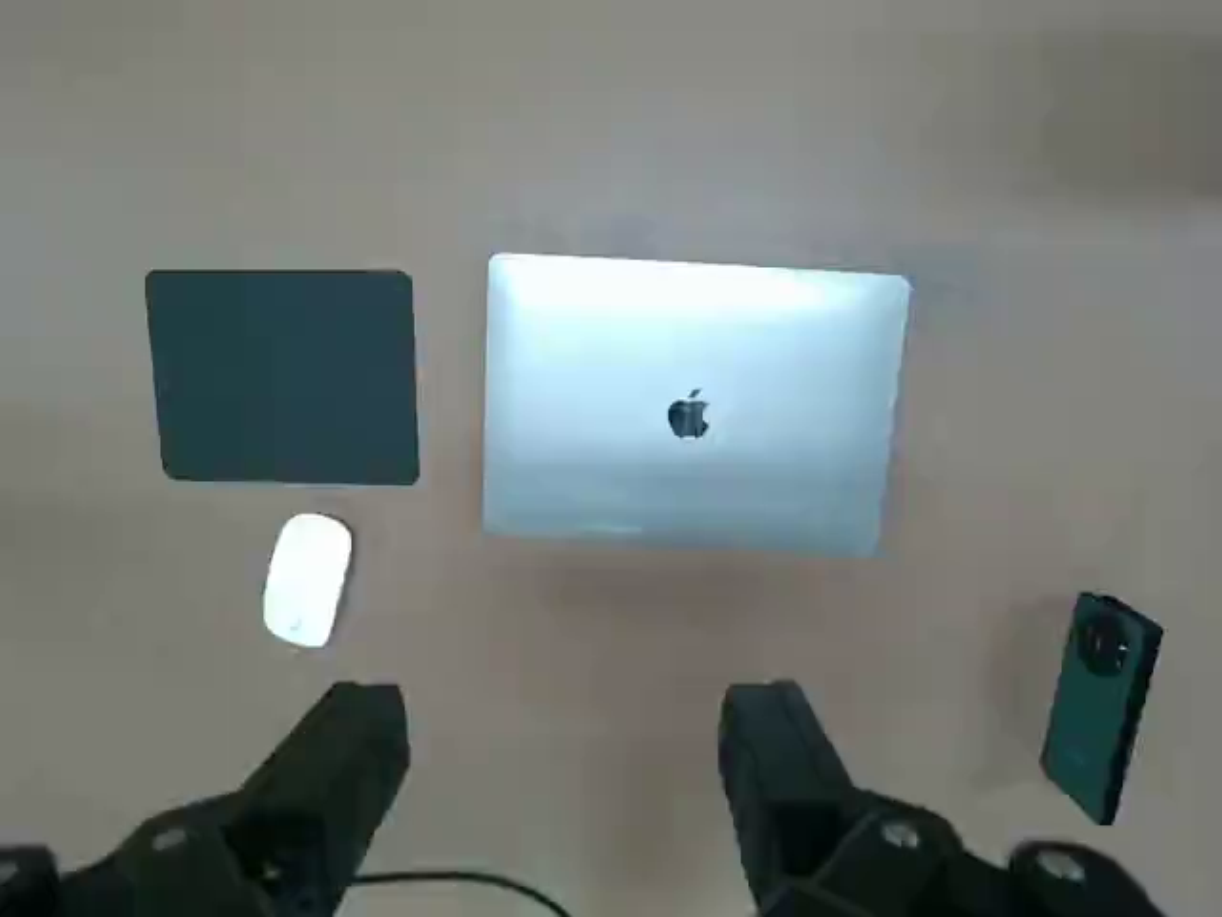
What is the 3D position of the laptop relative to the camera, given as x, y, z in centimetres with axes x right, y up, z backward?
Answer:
(5.8, 4.5, -55.3)
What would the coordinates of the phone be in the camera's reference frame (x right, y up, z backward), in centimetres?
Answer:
(36.5, -12.8, -53.7)
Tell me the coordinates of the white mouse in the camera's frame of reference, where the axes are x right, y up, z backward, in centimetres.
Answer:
(-24.4, -8.4, -58.2)
